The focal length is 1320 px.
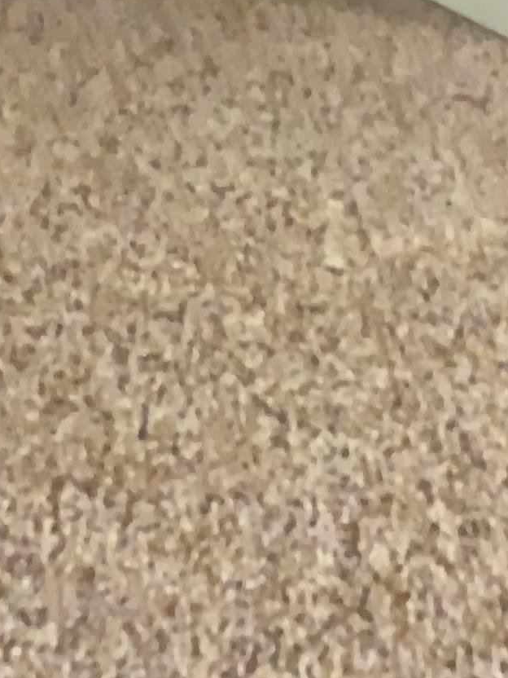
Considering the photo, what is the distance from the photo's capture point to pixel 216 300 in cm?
288

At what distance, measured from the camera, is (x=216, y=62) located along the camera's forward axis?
12.3 feet

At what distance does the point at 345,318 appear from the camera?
282cm

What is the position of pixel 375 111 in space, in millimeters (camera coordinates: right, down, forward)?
(326, -610, 3487)

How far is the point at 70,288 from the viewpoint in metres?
2.92

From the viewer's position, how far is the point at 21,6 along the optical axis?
4.09 m

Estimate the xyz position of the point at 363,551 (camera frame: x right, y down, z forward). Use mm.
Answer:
(190, 365, 2314)

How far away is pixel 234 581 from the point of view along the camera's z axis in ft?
7.47

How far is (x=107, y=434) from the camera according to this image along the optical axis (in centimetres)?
256

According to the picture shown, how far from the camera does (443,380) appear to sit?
2653 millimetres

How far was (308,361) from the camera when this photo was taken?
2710mm
